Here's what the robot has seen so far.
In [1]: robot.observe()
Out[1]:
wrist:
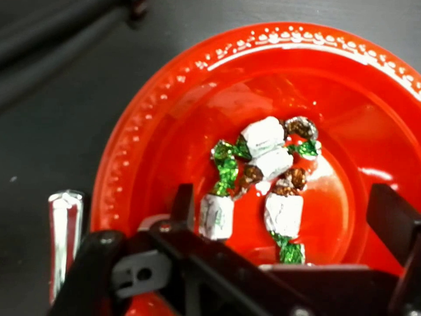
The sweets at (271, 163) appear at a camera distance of 168mm.
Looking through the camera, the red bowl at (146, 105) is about 130mm away.
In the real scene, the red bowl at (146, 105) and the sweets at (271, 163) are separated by 74mm, point to point.
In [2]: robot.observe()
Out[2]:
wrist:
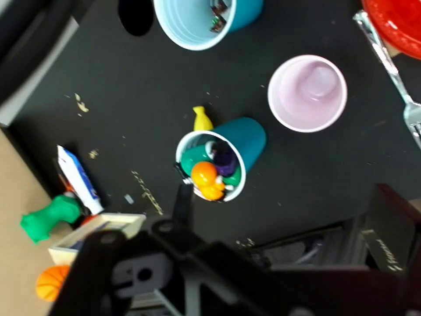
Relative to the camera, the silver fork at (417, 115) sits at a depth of 367mm.
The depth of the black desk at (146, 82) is 542mm.
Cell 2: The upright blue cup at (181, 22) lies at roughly 368mm from the camera.
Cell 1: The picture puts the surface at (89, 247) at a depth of 104mm.
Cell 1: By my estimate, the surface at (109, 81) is 182mm from the camera.
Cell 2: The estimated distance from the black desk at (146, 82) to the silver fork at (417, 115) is 395mm.
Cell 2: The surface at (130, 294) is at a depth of 112mm.
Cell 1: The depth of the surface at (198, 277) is 91mm.
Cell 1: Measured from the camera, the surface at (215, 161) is 171mm away.
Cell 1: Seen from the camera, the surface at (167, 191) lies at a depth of 155mm.
